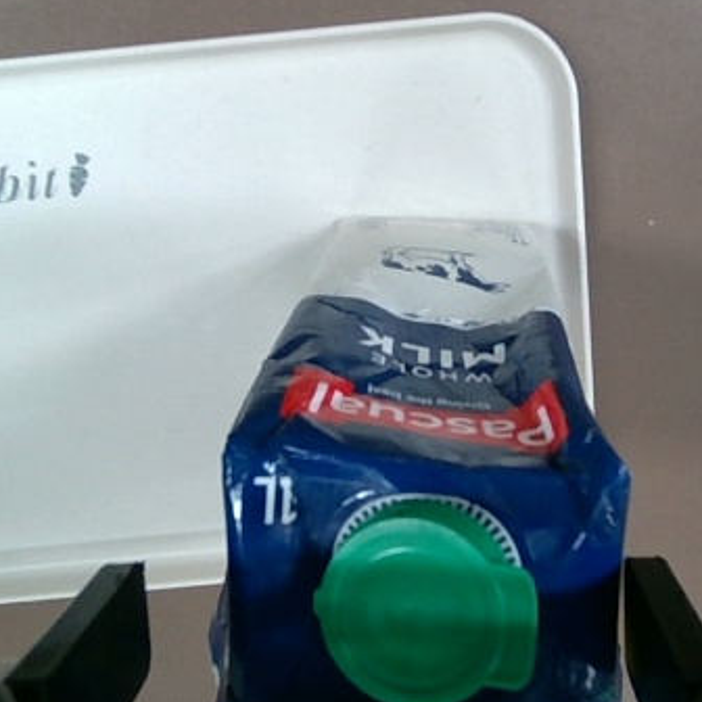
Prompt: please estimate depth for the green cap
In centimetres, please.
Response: Approx. 12.7 centimetres

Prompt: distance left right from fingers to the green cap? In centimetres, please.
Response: 0.8 centimetres to the right

